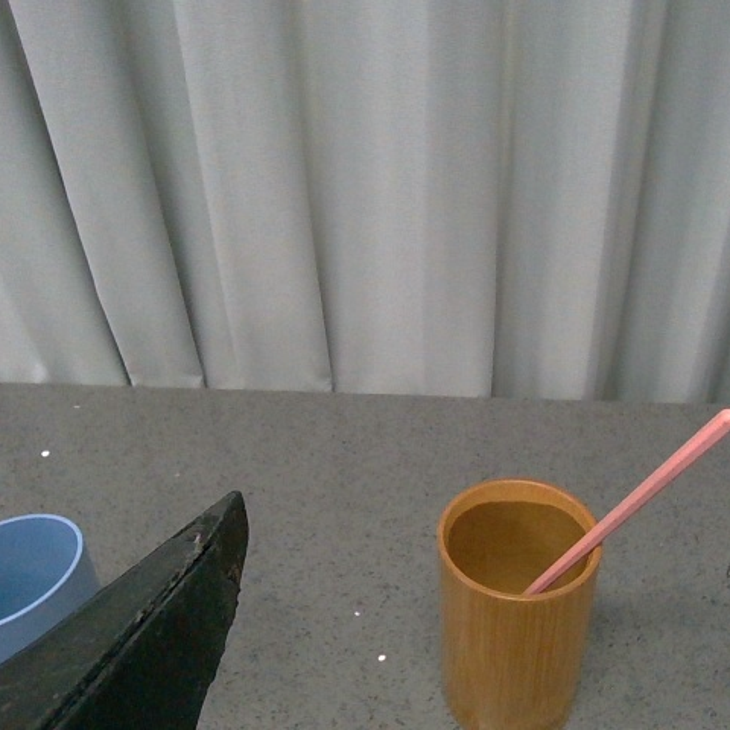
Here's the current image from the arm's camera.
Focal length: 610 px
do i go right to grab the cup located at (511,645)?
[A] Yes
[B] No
A
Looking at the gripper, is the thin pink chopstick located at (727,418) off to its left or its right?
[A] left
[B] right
B
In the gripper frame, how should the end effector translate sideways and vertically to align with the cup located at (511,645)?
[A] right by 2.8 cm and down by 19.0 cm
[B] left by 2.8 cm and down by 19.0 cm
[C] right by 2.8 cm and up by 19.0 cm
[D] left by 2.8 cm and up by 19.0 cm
A
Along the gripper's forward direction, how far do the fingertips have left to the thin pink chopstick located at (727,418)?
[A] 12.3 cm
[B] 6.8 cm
A
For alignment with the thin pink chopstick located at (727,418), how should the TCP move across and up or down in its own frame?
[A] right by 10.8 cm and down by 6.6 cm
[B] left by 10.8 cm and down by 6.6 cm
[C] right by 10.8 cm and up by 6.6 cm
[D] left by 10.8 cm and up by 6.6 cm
A
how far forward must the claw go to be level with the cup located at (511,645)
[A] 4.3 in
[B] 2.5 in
A
